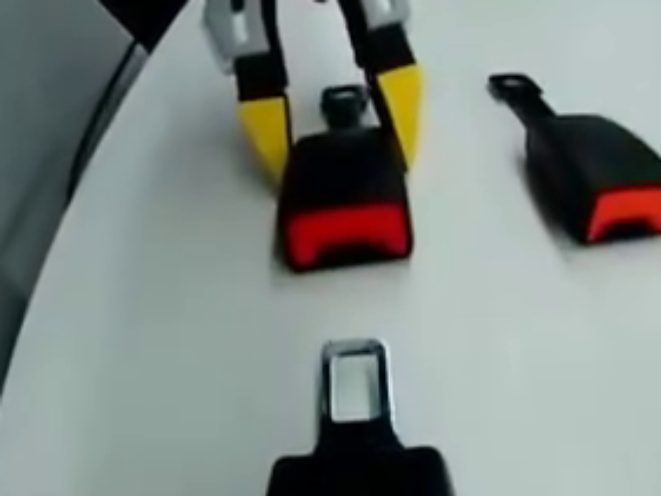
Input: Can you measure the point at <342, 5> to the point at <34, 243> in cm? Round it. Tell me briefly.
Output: The estimated distance from the point at <34, 243> to the point at <342, 5> is 26 cm.
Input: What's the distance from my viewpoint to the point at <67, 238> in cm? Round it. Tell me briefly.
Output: The point at <67, 238> lies at roughly 25 cm from the camera.
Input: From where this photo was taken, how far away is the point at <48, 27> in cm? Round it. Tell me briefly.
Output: From the lens, the point at <48, 27> is about 37 cm away.
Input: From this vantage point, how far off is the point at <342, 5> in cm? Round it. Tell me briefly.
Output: From the lens, the point at <342, 5> is about 22 cm away.
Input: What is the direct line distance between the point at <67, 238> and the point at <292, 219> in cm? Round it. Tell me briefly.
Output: As the crow flies, the point at <67, 238> to the point at <292, 219> is 15 cm.
